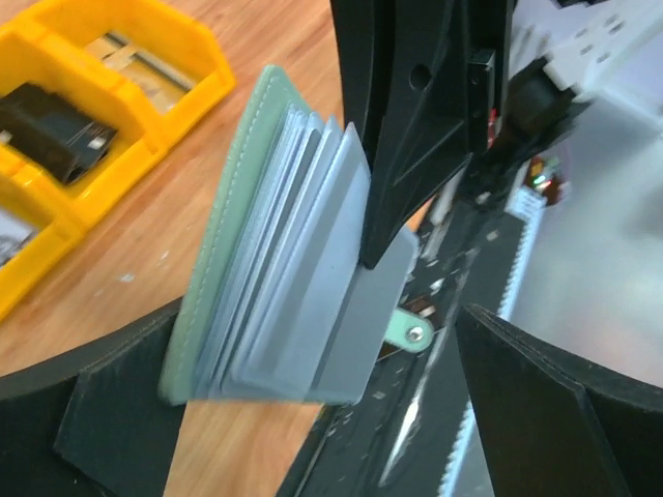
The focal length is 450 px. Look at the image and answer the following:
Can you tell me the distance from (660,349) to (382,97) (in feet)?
1.868

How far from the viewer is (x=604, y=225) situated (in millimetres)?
622

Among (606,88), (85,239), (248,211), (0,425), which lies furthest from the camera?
(606,88)

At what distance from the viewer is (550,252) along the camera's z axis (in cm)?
57.6

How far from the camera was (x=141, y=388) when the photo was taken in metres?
0.104

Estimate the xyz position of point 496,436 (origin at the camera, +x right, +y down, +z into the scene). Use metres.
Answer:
(0.042, 0.048, 0.112)

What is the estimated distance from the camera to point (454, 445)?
43.8 cm

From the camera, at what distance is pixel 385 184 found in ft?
0.608

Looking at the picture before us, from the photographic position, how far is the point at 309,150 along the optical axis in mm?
142

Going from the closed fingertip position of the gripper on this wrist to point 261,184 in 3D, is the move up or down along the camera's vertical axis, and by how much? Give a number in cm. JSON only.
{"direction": "up", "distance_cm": 3.9}

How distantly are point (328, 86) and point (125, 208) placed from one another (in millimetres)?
305

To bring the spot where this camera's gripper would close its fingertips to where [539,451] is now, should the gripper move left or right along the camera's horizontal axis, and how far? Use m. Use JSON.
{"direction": "right", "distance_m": 0.044}

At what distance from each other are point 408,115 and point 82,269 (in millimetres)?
368

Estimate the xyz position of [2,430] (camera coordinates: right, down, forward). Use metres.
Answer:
(-0.046, 0.025, 0.061)

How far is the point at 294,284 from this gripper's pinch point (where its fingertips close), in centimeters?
1.3

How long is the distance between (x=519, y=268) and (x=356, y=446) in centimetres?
29.4

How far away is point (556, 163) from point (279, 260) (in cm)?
62.5

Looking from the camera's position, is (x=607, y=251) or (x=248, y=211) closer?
(x=248, y=211)

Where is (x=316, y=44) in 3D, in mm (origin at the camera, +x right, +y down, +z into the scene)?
(-21, -285, 623)

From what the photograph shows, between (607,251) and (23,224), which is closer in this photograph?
(23,224)

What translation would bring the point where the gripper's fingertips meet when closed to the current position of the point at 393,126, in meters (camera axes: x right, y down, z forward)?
(0.027, -0.069, 0.031)

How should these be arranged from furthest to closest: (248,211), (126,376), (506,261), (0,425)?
(506,261)
(248,211)
(126,376)
(0,425)

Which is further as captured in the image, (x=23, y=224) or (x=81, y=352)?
(x=23, y=224)

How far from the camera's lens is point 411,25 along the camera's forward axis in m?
0.164

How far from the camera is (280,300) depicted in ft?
0.461

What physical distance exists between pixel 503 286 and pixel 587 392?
0.485 metres

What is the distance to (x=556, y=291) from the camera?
1.812 ft
